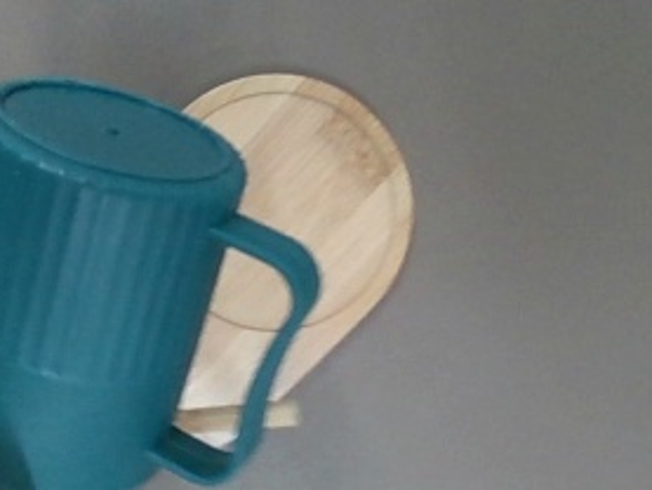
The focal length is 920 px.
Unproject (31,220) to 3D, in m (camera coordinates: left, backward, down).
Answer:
(0.070, -0.212, -0.006)

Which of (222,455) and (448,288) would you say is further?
(448,288)

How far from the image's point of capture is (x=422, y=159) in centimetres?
47.9

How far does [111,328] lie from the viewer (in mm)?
225

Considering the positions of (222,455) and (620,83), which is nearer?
(222,455)

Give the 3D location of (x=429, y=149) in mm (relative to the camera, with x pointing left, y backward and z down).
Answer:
(-50, -479, -47)

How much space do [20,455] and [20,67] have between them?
0.286 meters

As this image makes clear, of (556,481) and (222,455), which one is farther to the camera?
(556,481)

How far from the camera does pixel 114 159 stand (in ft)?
0.721

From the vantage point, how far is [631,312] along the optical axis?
48.9cm

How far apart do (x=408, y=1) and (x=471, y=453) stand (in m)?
0.233

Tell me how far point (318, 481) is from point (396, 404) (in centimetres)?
5.8

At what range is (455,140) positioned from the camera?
0.479 meters

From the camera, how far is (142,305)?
0.743 ft

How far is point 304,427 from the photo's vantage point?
0.481m

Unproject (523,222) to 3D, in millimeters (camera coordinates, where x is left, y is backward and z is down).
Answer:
(-98, -483, -10)

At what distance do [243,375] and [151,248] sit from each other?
0.254m

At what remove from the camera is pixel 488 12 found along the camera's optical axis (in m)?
0.478

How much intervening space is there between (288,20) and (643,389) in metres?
0.261

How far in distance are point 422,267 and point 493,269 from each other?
1.39 inches

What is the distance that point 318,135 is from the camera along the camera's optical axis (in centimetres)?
46.6
